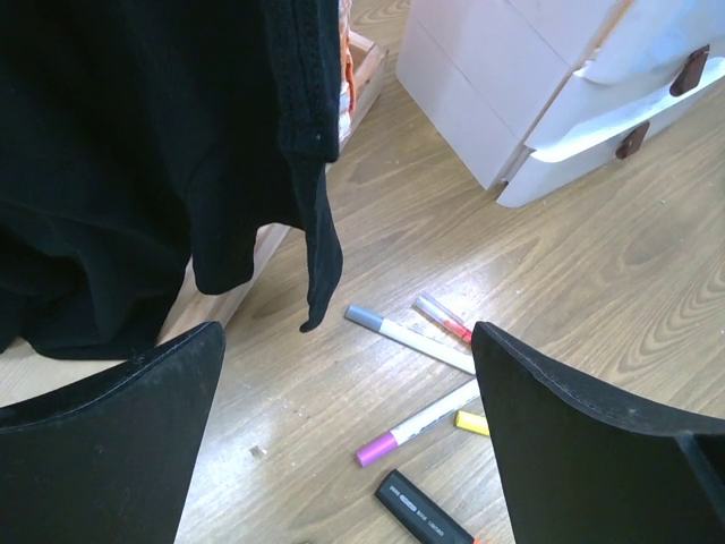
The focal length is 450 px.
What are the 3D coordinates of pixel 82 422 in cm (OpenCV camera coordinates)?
(-5.0, 2.5, 7.7)

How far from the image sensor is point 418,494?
1.037 feet

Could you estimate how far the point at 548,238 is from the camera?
1.390 ft

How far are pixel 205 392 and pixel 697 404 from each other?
1.389 feet

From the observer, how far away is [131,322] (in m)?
0.31

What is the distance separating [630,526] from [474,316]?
324 millimetres

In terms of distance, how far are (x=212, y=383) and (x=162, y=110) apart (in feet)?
0.34

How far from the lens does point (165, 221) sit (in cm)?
24.1

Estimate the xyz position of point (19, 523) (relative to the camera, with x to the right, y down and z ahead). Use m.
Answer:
(-0.052, 0.037, 0.066)

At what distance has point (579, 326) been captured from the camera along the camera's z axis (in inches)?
15.50

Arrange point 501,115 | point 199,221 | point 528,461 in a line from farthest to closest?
point 501,115
point 199,221
point 528,461

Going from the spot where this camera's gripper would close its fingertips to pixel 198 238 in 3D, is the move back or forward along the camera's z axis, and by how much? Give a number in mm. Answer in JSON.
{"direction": "forward", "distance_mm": 81}

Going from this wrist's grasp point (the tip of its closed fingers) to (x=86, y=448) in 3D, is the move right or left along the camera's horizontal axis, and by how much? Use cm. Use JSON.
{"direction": "left", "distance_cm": 4.3}

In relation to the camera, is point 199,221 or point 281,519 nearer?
point 199,221

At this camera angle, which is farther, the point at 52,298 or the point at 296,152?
the point at 52,298

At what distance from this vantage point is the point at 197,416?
0.423ft

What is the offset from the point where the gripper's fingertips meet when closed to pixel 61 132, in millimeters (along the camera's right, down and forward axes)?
(-103, -71, 9)

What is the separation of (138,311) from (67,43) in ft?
0.67

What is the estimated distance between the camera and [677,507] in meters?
0.06

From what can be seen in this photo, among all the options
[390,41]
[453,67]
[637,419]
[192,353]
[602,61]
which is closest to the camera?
[637,419]

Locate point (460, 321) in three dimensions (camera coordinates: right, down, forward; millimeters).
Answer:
(80, 37, 376)

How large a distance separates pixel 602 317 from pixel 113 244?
1.276 ft

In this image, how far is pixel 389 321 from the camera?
1.194ft

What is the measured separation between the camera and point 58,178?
168 millimetres

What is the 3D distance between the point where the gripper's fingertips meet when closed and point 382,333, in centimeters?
22.2

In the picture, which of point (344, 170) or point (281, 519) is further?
point (344, 170)

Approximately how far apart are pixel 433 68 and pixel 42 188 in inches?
13.70
